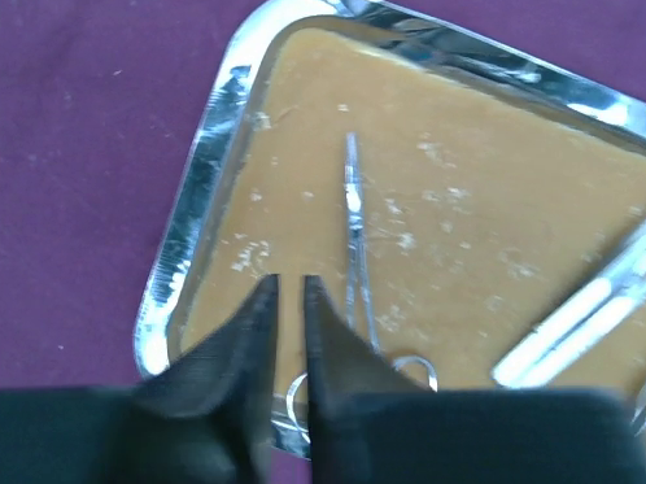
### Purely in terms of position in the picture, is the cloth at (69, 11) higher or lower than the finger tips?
higher

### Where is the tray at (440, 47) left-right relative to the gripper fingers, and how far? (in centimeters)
right 5.6 cm

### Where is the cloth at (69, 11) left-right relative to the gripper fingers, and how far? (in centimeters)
left 9.1 cm

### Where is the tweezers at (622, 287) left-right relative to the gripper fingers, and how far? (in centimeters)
right 14.2 cm

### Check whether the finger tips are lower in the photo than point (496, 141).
yes

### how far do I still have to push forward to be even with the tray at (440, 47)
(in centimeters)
about 9.6 cm

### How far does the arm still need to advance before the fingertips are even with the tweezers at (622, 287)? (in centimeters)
about 3.7 cm

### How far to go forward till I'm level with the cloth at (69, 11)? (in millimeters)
about 108 mm

